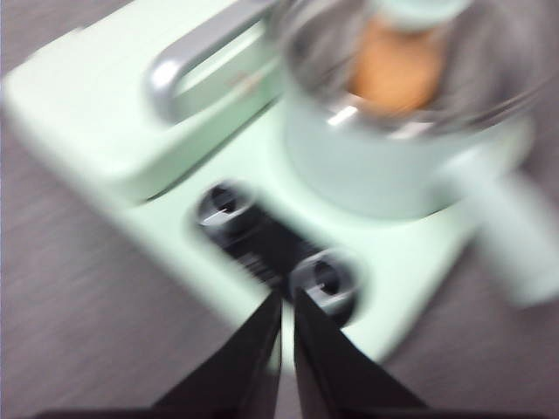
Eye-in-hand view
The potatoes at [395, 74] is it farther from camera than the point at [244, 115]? no
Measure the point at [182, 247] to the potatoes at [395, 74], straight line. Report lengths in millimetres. roughly 170 mm
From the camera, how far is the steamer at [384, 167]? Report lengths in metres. roughly 0.220 m
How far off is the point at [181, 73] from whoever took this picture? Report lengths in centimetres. roughly 25.6 cm
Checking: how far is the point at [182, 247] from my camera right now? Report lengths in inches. roughly 10.2 in
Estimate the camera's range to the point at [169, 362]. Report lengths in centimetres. roughly 27.2 cm
